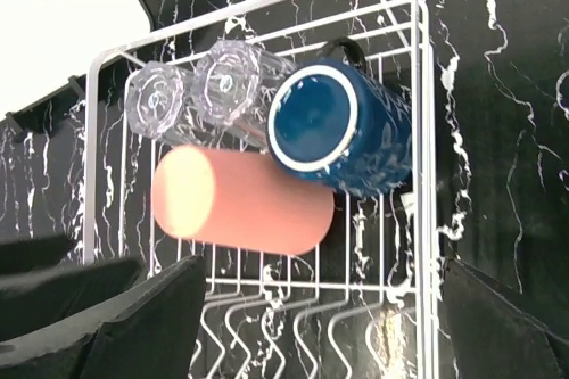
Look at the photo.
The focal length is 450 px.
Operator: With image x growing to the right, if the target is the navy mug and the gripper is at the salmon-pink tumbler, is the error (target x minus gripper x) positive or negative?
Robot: positive
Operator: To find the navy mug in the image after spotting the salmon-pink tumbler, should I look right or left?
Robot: right
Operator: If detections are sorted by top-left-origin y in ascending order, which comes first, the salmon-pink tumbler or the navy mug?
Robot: the navy mug
